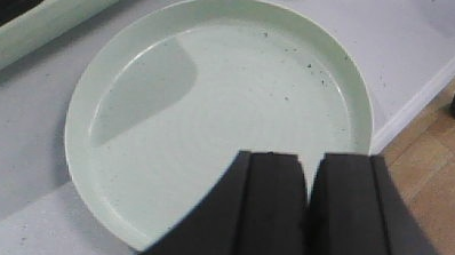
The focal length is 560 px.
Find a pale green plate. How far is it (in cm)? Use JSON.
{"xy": [210, 79], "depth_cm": 37.3}
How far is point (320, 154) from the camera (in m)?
0.350
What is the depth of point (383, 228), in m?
0.087
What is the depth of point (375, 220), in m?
0.089
